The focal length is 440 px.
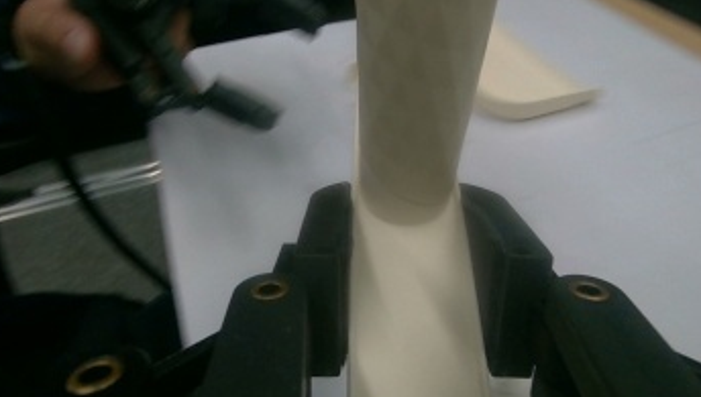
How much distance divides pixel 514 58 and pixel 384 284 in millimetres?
405

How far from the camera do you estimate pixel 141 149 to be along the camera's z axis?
1429 millimetres

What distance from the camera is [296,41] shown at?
0.452 metres

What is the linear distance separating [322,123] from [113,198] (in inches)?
43.88

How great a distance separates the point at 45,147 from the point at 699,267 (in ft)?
1.480

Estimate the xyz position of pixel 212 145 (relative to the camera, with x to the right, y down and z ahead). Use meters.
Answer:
(-0.104, -0.040, 0.341)

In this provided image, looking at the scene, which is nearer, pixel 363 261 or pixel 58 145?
pixel 363 261

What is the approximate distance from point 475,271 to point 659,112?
377mm

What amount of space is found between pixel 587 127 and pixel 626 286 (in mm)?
156

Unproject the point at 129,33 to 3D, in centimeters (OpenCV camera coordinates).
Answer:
(-11.9, -8.9, 24.4)

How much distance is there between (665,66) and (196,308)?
1.545 feet

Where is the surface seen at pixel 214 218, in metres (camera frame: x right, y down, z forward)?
(-0.087, 0.013, 0.290)

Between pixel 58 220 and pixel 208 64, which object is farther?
pixel 58 220

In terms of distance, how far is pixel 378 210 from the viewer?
97mm

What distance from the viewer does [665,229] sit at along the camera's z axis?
0.276m

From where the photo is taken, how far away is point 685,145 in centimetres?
33.7

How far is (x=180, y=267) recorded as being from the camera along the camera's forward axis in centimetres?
26.4

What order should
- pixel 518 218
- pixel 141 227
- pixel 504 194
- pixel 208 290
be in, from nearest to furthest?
pixel 518 218 → pixel 208 290 → pixel 504 194 → pixel 141 227

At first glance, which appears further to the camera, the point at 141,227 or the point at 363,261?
the point at 141,227

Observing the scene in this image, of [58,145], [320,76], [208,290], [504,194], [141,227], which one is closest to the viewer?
[208,290]

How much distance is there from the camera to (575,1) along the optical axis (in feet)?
1.727

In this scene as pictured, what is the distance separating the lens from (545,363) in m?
0.072

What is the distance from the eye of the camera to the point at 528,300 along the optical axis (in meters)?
0.076
